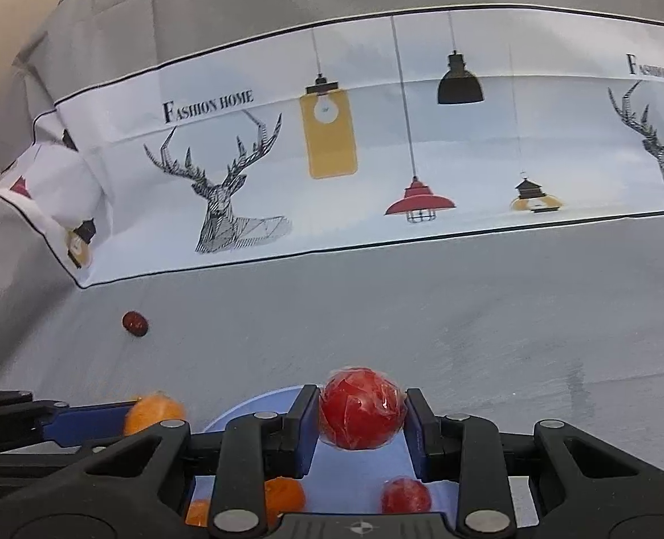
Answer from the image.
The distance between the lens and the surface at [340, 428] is 13 centimeters.
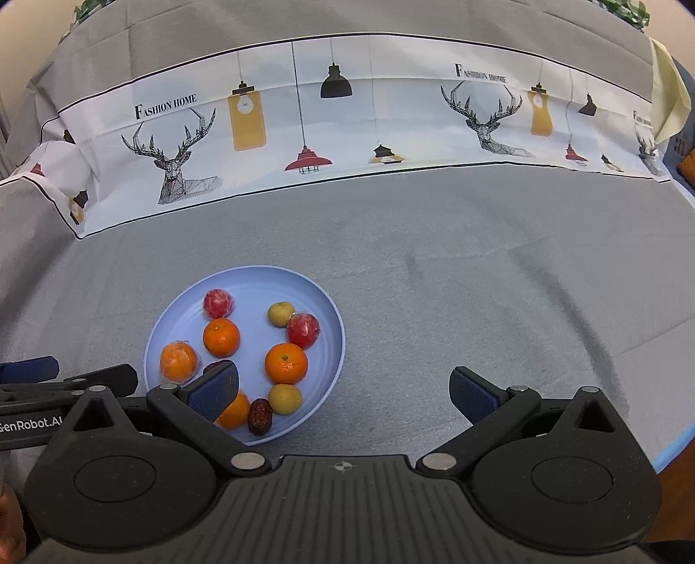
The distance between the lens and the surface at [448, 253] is 38 centimeters.
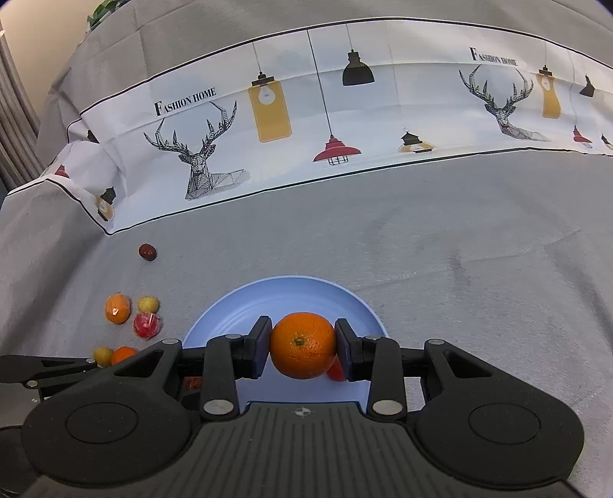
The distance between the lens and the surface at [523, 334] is 21 centimeters.
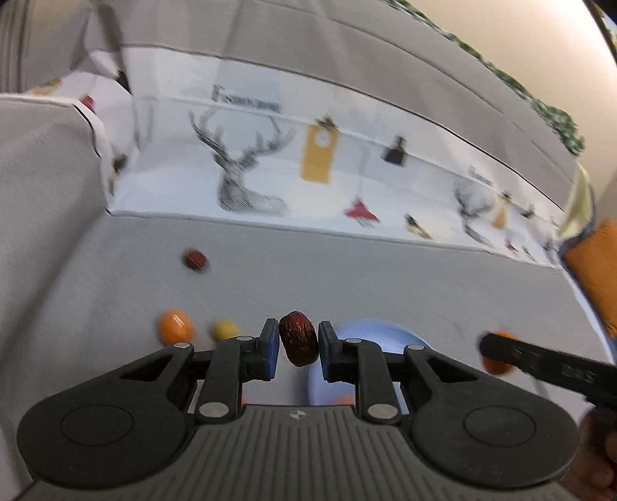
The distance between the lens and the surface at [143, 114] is 37 centimeters.
